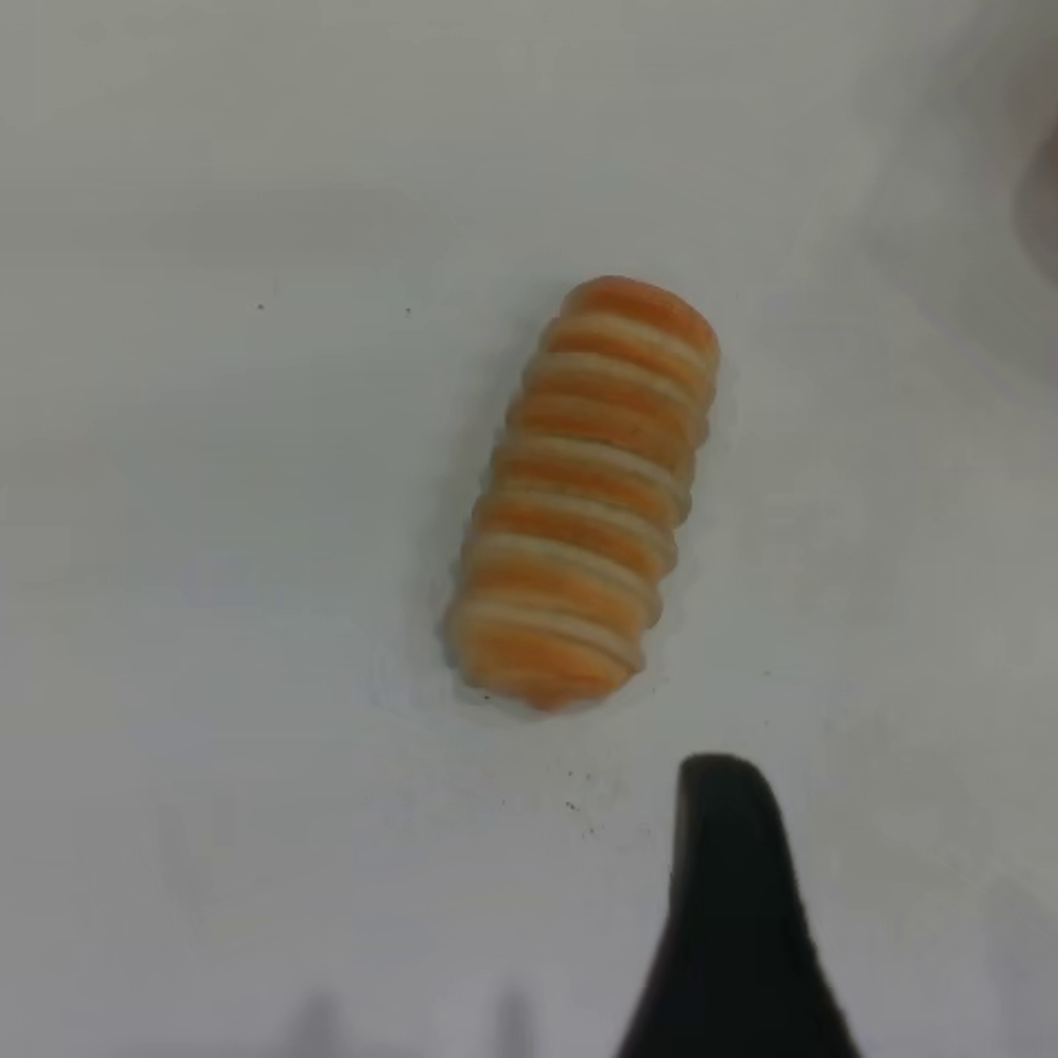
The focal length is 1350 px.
the long bread est. width: 2.5 in
the long bread camera distance: 16.1 in
